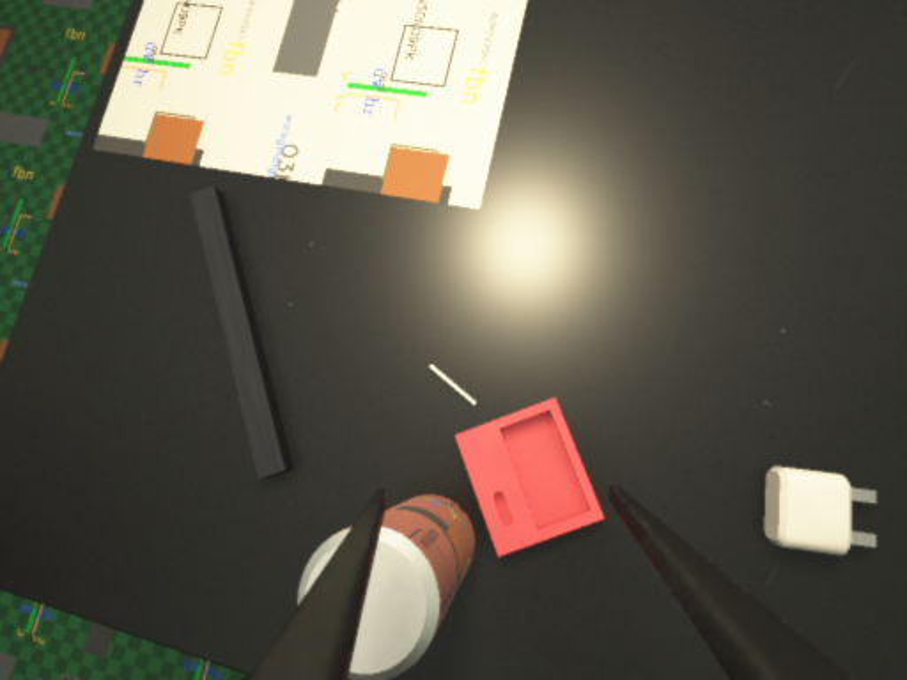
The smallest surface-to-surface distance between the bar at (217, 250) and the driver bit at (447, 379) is 10 centimeters.
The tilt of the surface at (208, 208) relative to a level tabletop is 1°.
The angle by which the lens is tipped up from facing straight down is 13°.
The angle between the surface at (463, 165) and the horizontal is 0°.
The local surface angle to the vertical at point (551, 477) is 90°.
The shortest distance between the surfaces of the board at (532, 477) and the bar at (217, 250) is 11 centimeters.
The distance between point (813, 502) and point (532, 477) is 14 centimeters.
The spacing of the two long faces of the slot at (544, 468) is 3 centimeters.
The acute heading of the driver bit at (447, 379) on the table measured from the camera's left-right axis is 41°.
